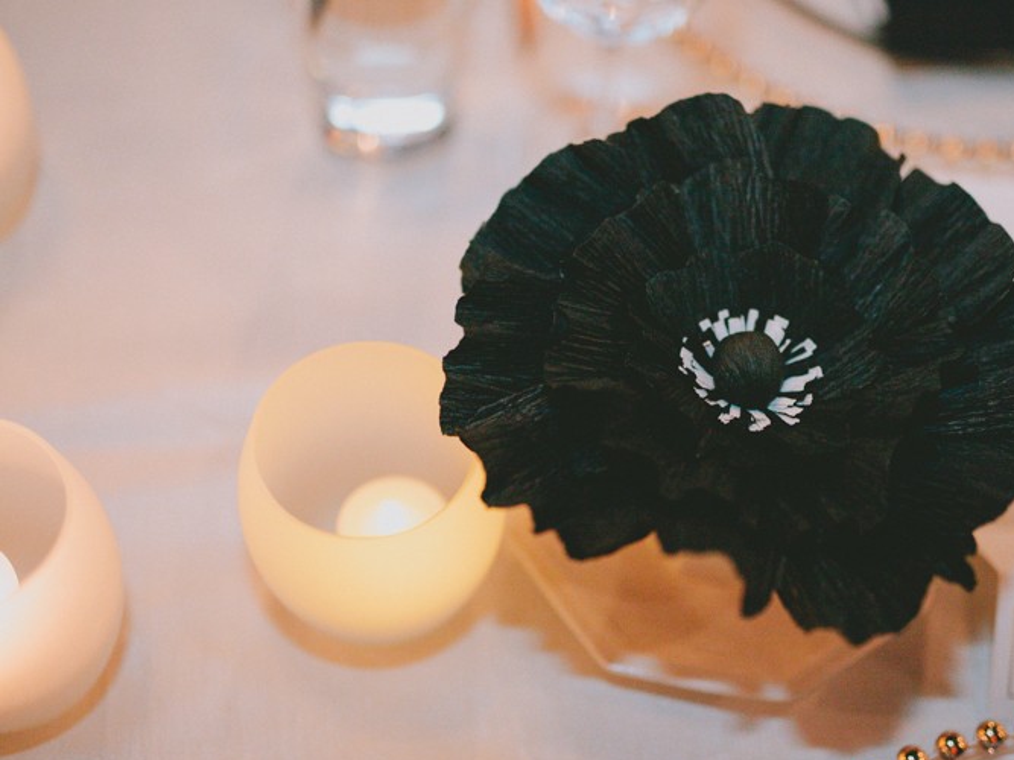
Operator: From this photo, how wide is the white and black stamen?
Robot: ~3.7 centimeters.
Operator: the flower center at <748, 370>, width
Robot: ~2.0 centimeters.
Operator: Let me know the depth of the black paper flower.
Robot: ~52.9 centimeters.
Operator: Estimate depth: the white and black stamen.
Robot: ~52.8 centimeters.
